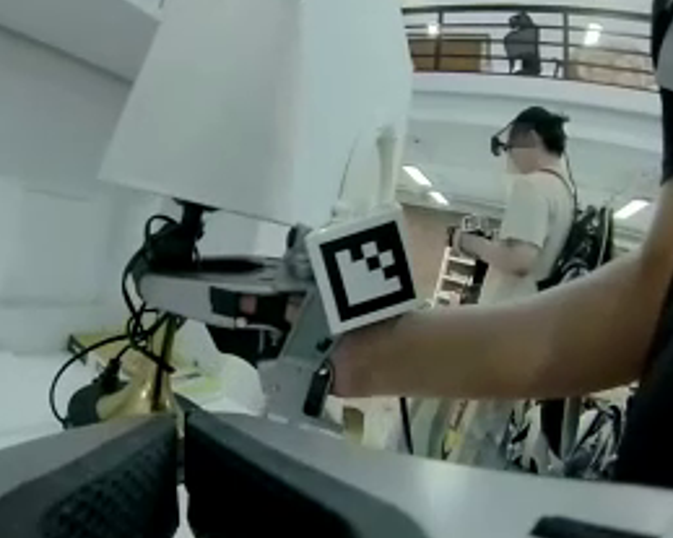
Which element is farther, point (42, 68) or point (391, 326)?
point (42, 68)

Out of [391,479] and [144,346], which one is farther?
[144,346]

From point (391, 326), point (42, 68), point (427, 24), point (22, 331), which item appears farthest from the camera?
point (427, 24)

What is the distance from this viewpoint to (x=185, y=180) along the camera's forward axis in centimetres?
21.6

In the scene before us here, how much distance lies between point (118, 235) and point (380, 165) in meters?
1.535

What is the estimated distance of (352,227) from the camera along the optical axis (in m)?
0.243

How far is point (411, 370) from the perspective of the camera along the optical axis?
0.947 ft

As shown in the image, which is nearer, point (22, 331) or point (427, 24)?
point (22, 331)

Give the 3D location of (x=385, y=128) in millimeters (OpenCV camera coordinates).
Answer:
(257, -657, 1877)

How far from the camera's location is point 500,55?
134.18 inches

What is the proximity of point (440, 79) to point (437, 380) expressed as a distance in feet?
12.368

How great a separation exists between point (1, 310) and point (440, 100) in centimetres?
377.0

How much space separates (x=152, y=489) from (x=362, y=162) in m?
1.689

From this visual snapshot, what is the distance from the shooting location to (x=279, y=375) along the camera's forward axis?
0.281m

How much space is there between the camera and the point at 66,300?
22.38 inches

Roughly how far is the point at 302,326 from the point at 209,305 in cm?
6.3

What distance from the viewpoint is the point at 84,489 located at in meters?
0.061

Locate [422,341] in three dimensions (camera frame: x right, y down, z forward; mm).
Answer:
(60, 50, 285)

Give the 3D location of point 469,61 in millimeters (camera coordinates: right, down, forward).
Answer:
(1325, -1859, 3531)

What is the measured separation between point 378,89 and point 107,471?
1691 mm

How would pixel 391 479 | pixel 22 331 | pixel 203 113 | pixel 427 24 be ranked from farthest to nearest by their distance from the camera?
1. pixel 427 24
2. pixel 22 331
3. pixel 203 113
4. pixel 391 479

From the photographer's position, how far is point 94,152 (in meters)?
0.545

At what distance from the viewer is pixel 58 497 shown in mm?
55
